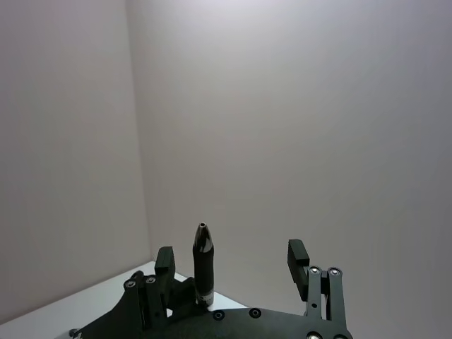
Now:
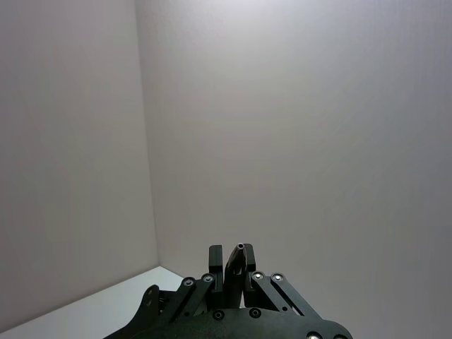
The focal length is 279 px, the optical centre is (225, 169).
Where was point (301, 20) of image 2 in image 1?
[288, 17]
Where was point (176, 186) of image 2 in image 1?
[168, 182]
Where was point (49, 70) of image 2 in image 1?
[39, 65]
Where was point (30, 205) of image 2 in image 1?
[21, 200]
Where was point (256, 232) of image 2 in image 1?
[246, 226]
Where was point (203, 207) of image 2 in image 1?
[194, 203]
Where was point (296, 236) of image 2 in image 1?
[285, 229]
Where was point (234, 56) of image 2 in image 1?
[224, 52]
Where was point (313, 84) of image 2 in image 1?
[300, 80]
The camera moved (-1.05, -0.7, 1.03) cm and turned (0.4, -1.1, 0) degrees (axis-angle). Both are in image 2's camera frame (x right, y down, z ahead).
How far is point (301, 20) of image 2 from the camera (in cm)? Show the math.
In image 1: (288, 17)
Lens distortion: small
With the camera's turn undone = (288, 17) rotated by (-0.4, 1.1, 0) degrees = (293, 19)
Shift in x = 293 - 301 = -8 px, too small to triangulate
Depth ≈ 51.9 cm
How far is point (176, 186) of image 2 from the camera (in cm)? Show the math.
In image 1: (168, 182)
Lens distortion: small
With the camera's turn undone = (168, 182) rotated by (-0.4, 1.1, 0) degrees = (174, 184)
Shift in x = 174 - 176 = -2 px, too small to triangulate
Depth ≈ 86.3 cm
